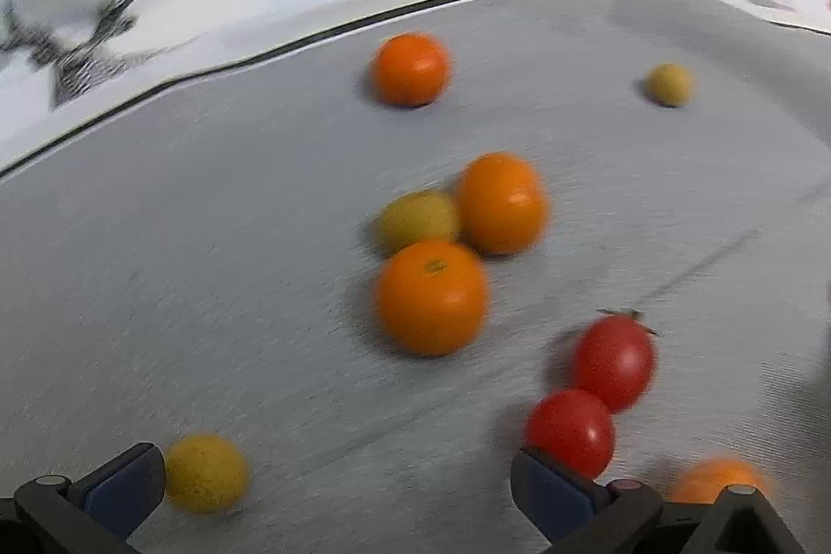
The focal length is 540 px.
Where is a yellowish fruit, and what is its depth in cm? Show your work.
Pixel: (418, 220)
Endpoints: (372, 230), (456, 211)
Apparent size = √((456 - 372)² + (230 - 211)²) = 86 px
True size ≈ 3.2 cm
Depth = focal length × true size / apparent size = 540 × 3.2 / 86 = 20.1 cm
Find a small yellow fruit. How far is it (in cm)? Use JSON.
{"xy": [669, 84], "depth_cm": 23.9}
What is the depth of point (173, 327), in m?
0.191
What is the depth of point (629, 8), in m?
0.269
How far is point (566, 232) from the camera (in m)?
0.203
